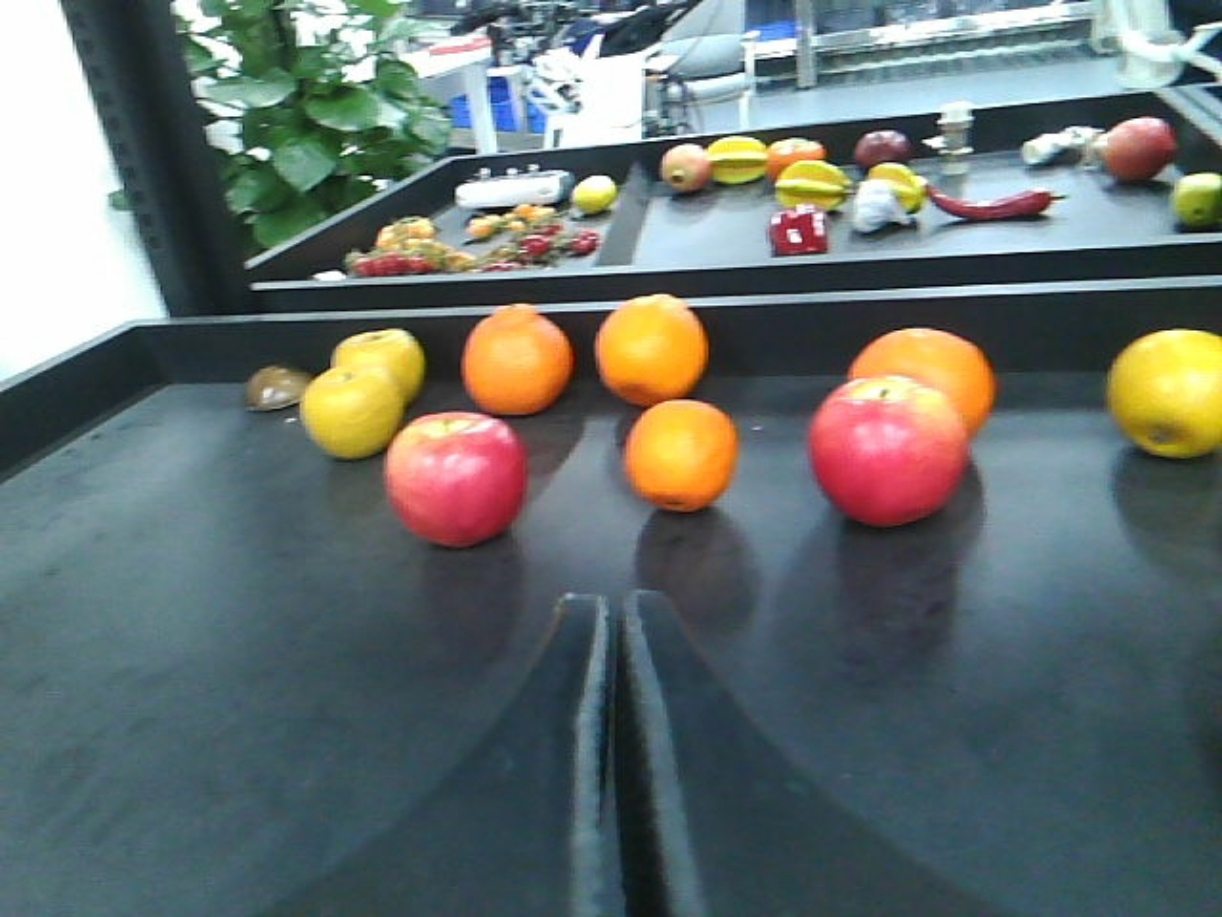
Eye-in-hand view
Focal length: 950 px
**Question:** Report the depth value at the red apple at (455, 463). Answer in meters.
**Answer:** The camera is 0.617 m from the red apple at (455, 463).

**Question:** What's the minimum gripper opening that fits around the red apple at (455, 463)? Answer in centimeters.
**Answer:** I'd say 9.4 cm.

